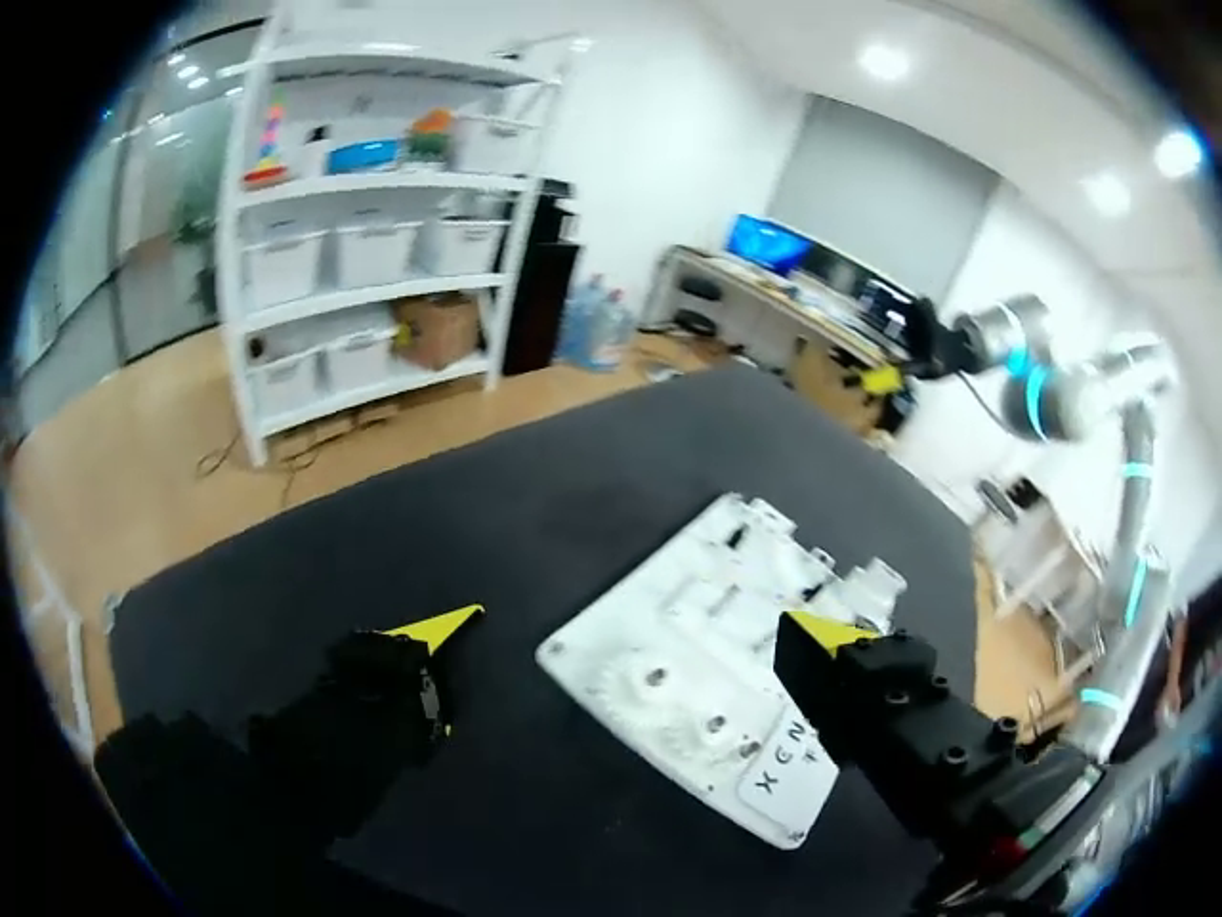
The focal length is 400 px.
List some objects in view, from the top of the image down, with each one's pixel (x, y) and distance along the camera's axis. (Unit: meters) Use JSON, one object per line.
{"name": "white storage bin", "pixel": [482, 144], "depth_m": 0.983}
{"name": "computer monitor", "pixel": [764, 243], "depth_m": 2.554}
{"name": "white storage bin", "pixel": [445, 247], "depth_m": 1.163}
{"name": "white storage bin", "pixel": [371, 253], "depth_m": 0.980}
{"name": "wooden desk", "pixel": [676, 262], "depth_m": 2.503}
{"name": "plastic water bottle", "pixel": [585, 298], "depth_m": 2.010}
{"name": "white storage shelf", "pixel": [317, 304], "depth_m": 0.941}
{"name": "plastic water bottle", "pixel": [611, 323], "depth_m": 1.958}
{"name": "cardboard box", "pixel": [434, 333], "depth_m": 1.376}
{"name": "white storage bin", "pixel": [363, 358], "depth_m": 1.215}
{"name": "white storage shelf", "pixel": [405, 377], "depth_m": 1.401}
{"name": "white plastic panel", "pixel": [674, 660], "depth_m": 0.282}

